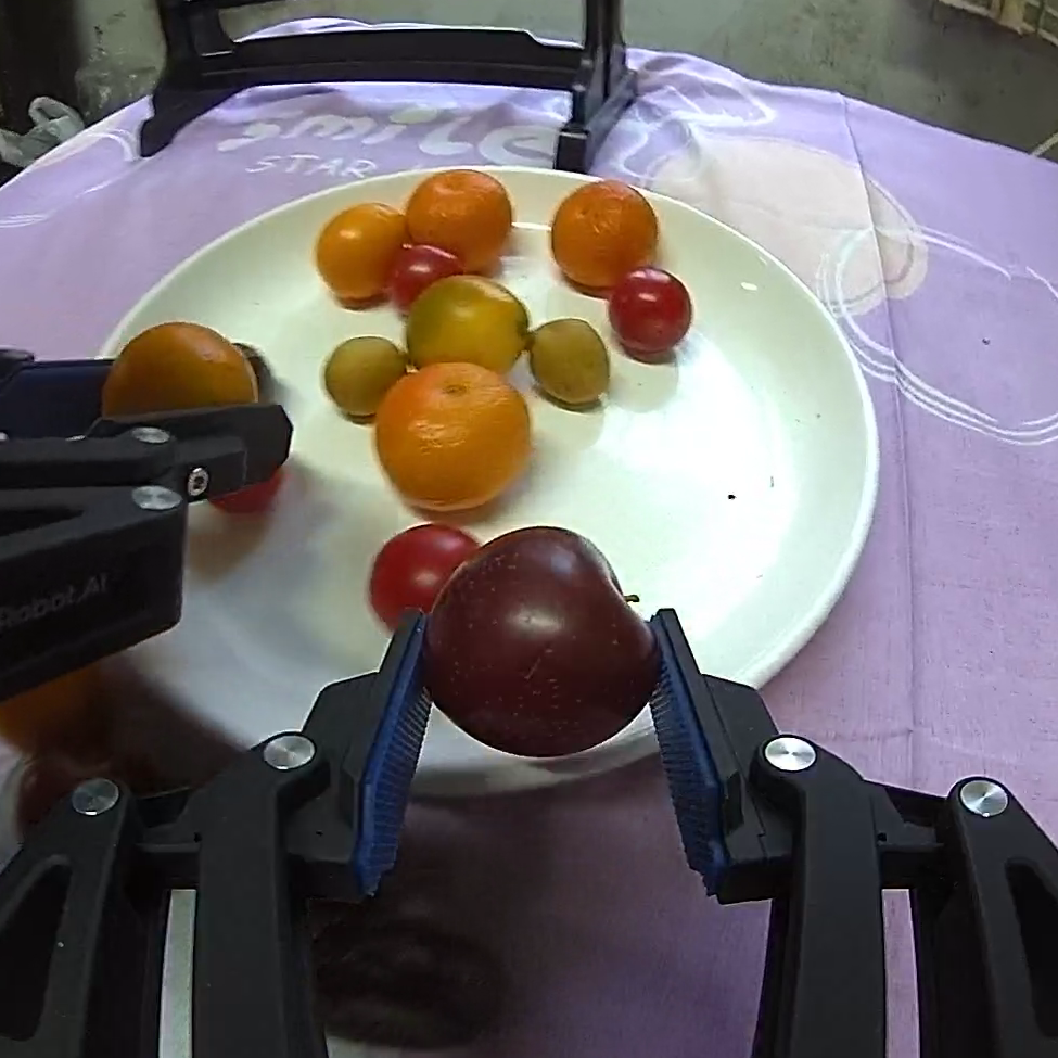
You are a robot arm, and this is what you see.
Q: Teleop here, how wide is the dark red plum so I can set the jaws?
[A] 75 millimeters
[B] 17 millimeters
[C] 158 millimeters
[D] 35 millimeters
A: D
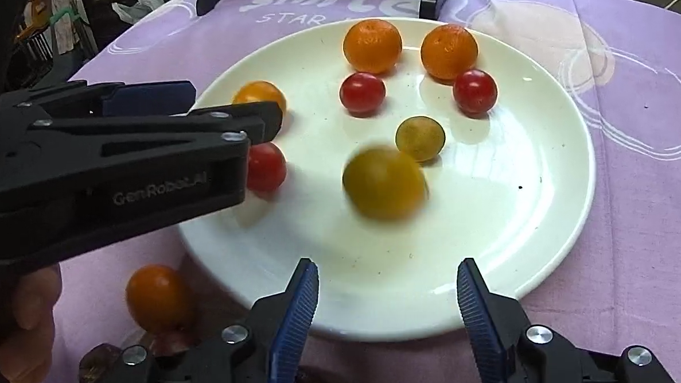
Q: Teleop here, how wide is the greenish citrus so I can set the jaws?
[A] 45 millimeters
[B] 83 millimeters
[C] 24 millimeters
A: A
